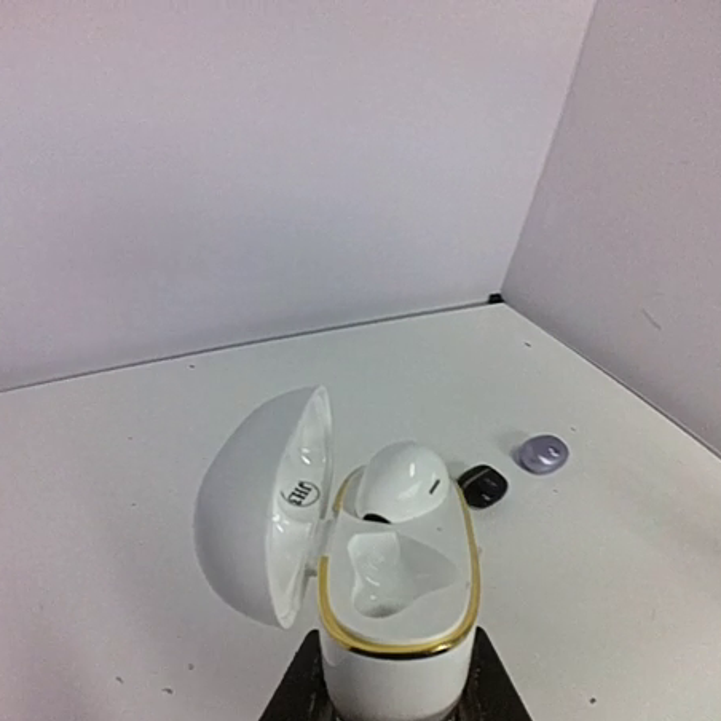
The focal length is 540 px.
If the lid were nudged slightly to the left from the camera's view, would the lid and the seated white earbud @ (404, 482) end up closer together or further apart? further apart
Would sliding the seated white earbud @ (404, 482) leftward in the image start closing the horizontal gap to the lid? yes
